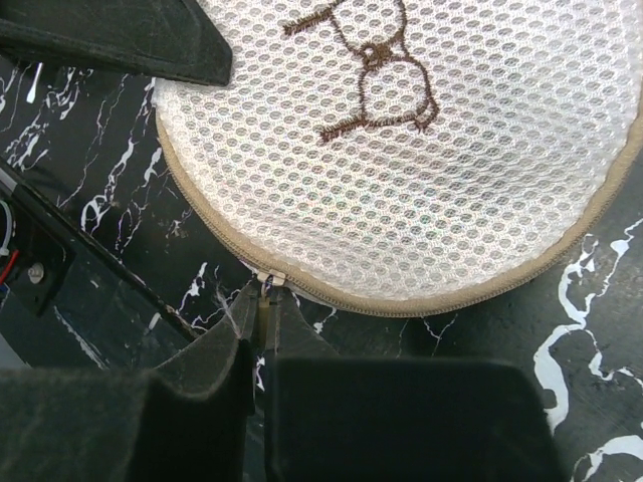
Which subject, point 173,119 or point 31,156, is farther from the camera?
point 31,156

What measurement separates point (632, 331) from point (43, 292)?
42.5 cm

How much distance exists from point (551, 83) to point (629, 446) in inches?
6.82

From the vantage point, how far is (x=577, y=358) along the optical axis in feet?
0.718

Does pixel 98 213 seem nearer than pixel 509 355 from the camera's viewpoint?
No

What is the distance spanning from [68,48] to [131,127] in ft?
0.859

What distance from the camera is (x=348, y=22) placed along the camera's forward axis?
0.457 ft

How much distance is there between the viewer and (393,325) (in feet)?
0.834

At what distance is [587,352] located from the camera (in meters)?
0.218

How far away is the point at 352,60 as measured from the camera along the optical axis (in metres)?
0.139

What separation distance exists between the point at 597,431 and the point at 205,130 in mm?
220

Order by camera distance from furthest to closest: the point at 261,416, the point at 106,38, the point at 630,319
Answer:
the point at 630,319 → the point at 106,38 → the point at 261,416

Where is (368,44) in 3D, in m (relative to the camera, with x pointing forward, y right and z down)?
(0.139, 0.014, -0.062)

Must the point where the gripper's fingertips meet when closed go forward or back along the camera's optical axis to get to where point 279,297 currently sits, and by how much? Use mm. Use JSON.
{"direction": "back", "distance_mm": 18}

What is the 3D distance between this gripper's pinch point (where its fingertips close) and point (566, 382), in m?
0.163

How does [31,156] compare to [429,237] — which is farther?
[31,156]

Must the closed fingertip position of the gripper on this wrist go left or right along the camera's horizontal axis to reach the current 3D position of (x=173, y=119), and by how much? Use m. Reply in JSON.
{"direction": "left", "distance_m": 0.030}

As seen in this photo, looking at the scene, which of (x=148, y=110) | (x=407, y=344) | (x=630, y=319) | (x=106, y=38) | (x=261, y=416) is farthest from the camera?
(x=148, y=110)

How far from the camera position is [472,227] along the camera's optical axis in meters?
0.136

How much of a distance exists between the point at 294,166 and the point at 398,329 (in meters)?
0.146

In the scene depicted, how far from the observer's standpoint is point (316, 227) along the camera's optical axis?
13.8 centimetres

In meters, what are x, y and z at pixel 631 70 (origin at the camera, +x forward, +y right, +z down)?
(0.132, 0.089, -0.049)

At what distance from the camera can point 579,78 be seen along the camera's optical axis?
133 mm

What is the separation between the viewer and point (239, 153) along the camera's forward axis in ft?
0.458

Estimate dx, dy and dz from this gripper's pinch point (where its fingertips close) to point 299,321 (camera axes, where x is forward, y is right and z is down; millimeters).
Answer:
(-41, 14, 1)

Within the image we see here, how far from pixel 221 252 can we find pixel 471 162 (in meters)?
0.210

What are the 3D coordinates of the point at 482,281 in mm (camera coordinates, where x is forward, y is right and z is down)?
(134, 48, 12)
